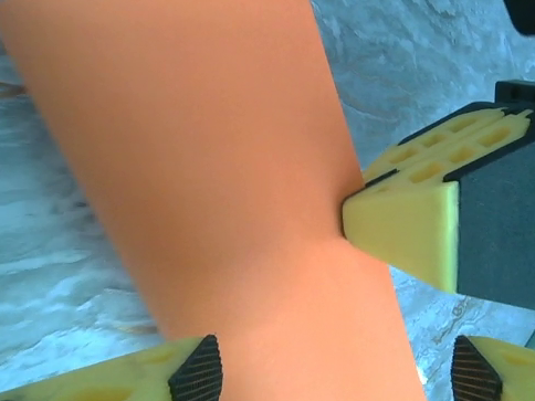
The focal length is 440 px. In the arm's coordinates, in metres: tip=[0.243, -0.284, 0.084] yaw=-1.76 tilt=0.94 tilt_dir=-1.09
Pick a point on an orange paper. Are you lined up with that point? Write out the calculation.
Orange paper: at (176, 74)
Spot straight below the gripper: (220, 327)
Offset right in the picture ≈ -0.021 m
Offset up in the picture ≈ 0.067 m
Picture right, in the arm's axes = (cos(yaw), sin(yaw)) = (cos(-1.76), sin(-1.76)) = (-0.188, -0.982)
Picture up, in the arm's axes = (-sin(yaw), cos(yaw)) = (0.982, -0.188)
Move = offset right · picture right + offset up · picture up = -0.021 · (-0.188, -0.982) + 0.067 · (0.982, -0.188) = (0.070, 0.008) m
Goal = tip + move = (0.243, -0.284) + (0.070, 0.008) = (0.313, -0.276) m
Length of the move = √(0.070² + 0.008²) = 0.070 m
Lined up (within 0.02 m)? 0.070 ≥ 0.02, so no
